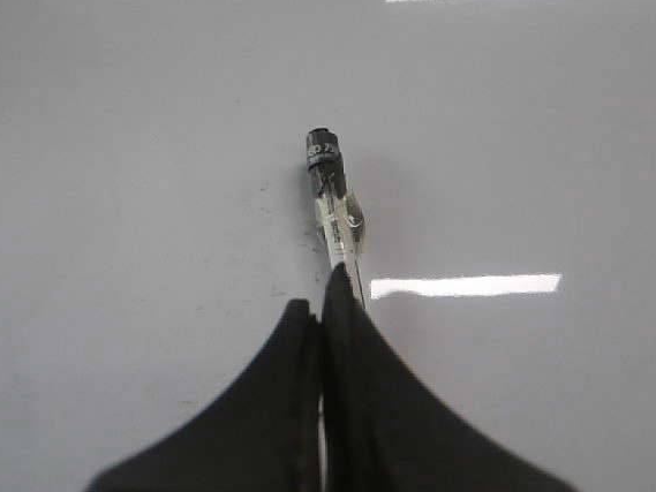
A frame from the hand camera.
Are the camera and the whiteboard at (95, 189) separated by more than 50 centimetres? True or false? false
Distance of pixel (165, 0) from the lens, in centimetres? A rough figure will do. It's roughly 37 centimetres from the lens.
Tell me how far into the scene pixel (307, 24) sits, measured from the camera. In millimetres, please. 367 millimetres from the camera.
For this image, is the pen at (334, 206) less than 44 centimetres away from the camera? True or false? true
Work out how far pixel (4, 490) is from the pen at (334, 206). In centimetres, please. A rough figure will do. approx 25 centimetres
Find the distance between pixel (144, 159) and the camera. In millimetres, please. I'd estimate 357 millimetres.
